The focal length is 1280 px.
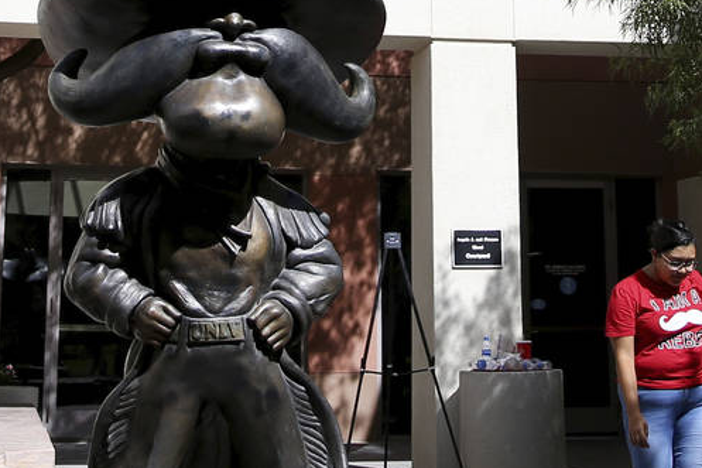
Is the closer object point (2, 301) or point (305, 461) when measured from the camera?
point (305, 461)

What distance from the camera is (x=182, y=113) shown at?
4681 mm

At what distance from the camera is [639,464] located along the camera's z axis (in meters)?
5.56

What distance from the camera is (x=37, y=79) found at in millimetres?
13928

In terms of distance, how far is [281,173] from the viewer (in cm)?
1405

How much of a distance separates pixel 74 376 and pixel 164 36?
31.5 feet

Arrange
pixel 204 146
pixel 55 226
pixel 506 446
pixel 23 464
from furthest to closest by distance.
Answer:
1. pixel 55 226
2. pixel 506 446
3. pixel 23 464
4. pixel 204 146

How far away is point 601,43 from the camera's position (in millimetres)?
10161

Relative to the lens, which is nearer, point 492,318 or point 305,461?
point 305,461

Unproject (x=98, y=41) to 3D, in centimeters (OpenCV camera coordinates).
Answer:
(-97, -74, 503)

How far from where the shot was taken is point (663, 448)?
214 inches

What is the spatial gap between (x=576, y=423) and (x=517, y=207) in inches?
203

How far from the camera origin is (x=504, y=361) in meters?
9.56

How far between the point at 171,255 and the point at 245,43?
85 centimetres

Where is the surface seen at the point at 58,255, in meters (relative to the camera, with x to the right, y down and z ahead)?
(-3.06, 0.22, 13.81)

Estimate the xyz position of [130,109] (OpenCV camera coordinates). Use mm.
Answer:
(-816, -464, 4853)

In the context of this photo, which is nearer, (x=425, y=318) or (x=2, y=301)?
(x=425, y=318)

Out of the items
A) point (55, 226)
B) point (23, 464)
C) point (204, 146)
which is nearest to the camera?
point (204, 146)

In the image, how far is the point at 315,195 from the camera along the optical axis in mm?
14022

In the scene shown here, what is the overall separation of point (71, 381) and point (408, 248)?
3.89m

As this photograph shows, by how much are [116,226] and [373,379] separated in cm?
919

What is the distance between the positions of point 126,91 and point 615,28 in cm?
613

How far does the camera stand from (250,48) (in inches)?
189
